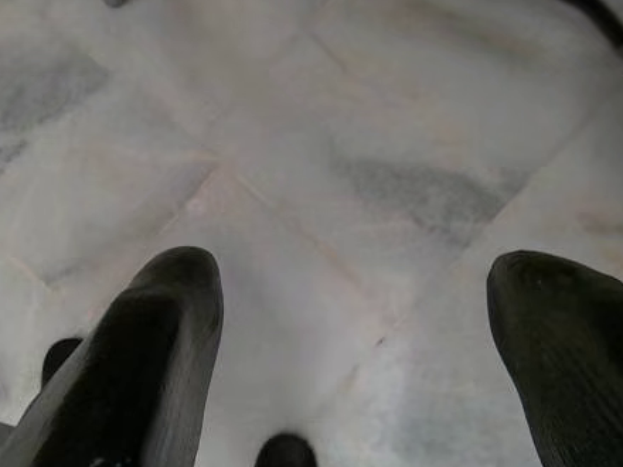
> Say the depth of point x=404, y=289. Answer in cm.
about 65.5 cm
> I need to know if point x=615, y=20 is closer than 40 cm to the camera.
no
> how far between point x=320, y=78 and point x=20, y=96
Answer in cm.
about 38.1 cm
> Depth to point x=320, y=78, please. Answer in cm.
about 69.8 cm
